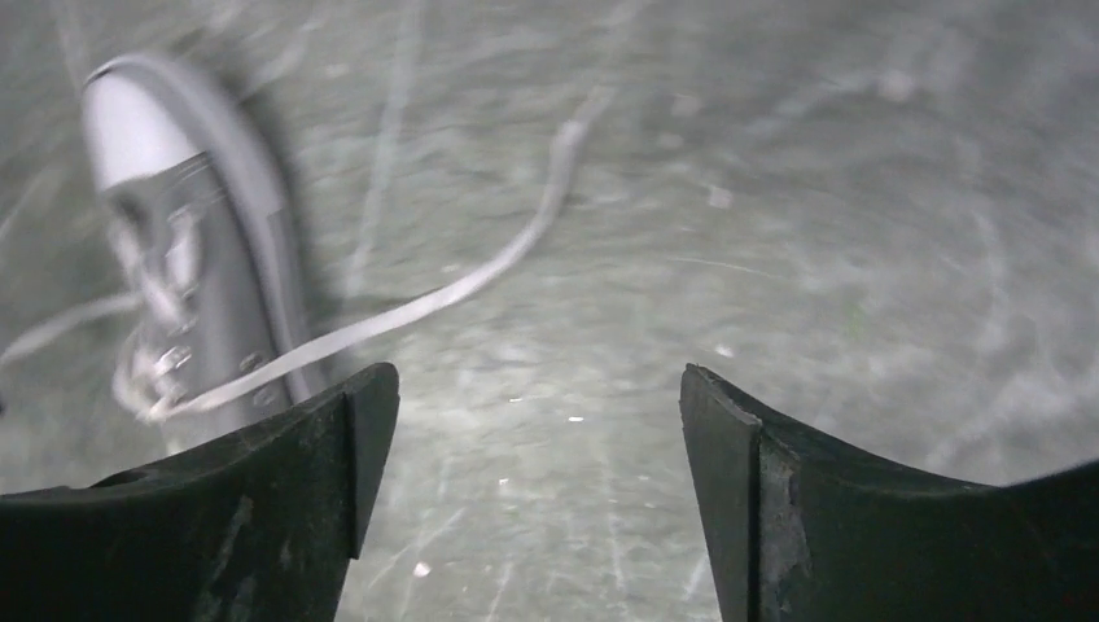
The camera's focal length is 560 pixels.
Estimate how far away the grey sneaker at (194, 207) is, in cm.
25.5
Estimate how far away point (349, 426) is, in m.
0.12
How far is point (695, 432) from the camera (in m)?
0.14
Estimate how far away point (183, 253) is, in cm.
24.4
